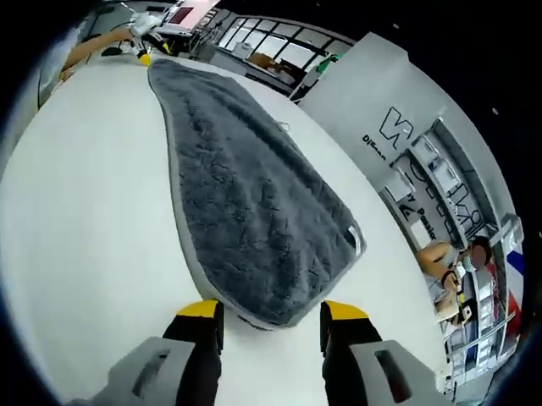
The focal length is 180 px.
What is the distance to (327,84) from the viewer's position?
2.20 meters

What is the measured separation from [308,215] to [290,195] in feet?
0.12

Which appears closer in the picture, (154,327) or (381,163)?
(154,327)

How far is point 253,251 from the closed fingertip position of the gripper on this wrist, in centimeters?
5.1

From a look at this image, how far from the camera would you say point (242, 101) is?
39.3cm

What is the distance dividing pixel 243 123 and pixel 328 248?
269 mm

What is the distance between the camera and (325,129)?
2.50 metres

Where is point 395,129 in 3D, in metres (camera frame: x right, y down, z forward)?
(1.839, -1.300, 1.974)

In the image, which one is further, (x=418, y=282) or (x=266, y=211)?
(x=418, y=282)

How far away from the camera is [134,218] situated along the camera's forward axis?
0.12m

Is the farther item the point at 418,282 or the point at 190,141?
the point at 418,282

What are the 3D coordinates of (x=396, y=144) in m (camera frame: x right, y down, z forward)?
(1.863, -1.082, 2.035)

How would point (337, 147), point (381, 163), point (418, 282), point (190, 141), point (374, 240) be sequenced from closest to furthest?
point (190, 141) → point (374, 240) → point (418, 282) → point (337, 147) → point (381, 163)

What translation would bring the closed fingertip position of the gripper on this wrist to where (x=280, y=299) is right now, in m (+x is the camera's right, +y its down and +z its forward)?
(-0.004, 0.020, 0.020)

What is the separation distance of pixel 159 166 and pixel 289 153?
226 mm

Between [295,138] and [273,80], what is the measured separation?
7.468 ft

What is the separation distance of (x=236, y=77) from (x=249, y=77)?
5.212 feet

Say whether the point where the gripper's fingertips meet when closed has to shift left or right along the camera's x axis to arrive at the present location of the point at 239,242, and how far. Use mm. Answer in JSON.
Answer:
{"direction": "left", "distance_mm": 42}

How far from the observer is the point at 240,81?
2.064 feet

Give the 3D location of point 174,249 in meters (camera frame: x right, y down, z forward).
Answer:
(-0.078, 0.027, 0.126)

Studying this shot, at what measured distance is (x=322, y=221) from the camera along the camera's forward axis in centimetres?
26.5

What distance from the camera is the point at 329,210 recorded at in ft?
0.97

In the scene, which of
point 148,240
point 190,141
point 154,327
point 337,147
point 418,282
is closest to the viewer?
point 154,327

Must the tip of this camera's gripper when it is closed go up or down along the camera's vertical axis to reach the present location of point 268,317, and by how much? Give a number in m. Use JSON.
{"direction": "down", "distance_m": 0.030}

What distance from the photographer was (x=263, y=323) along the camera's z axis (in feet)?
0.40

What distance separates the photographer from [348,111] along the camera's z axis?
223.2 cm
